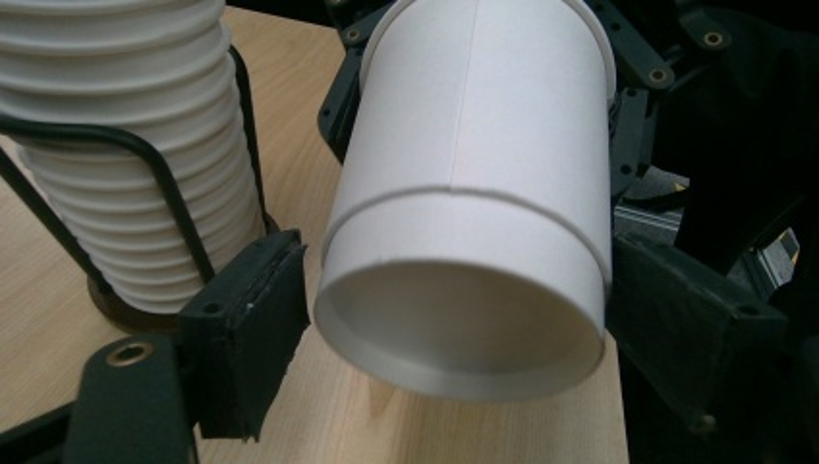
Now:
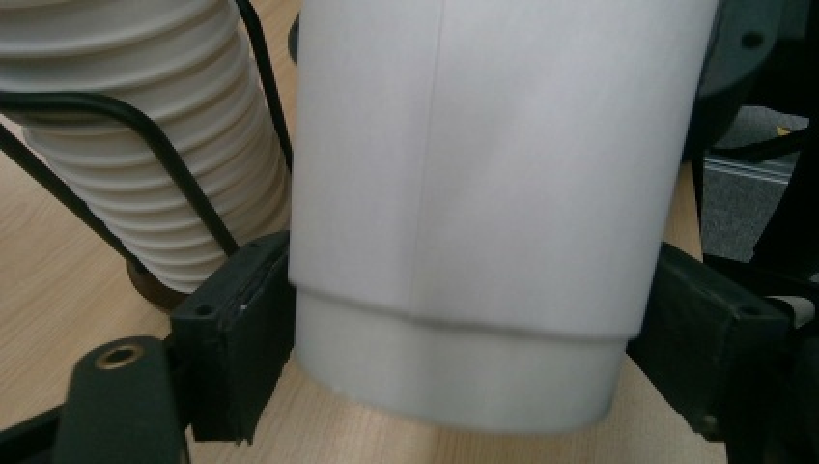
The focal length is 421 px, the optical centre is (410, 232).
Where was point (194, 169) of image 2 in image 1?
[184, 196]
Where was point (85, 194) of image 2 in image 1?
[71, 214]
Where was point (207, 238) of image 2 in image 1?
[186, 259]
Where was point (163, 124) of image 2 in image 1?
[166, 156]
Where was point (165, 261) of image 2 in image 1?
[135, 281]
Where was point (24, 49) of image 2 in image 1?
[58, 87]
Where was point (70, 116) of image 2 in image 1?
[82, 144]
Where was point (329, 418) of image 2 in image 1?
[291, 429]
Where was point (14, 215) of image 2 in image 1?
out of view
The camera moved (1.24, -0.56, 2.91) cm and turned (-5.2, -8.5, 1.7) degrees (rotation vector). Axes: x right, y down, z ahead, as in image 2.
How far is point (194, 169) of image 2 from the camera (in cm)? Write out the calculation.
Match in image 1: (184, 196)
Lens distortion: small
Corrected for the turn = (184, 196) rotated by (5.2, 8.5, -1.7) degrees = (256, 166)
Disparity in x = 256 - 194 = 62 px
Pixels from centre = 256 - 410 = -154 px
Depth = (focal length * move right - pixels from centre * move ahead) / disparity = (421 * 1.24 - (-154) * 2.91) / 62 = (522.04 - (-448.14)) / 62 = 970.18 / 62 = 15.6 cm
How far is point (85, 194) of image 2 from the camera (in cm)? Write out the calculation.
Match in image 1: (71, 214)
Lens distortion: small
Corrected for the turn = (71, 214) rotated by (5.2, 8.5, -1.7) degrees = (161, 187)
Disparity in x = 161 - 85 = 76 px
Pixels from centre = 161 - 410 = -249 px
Depth = (focal length * move right - pixels from centre * move ahead) / disparity = (421 * 1.24 - (-249) * 2.91) / 76 = (522.04 - (-724.59)) / 76 = 1246.63 / 76 = 16.4 cm
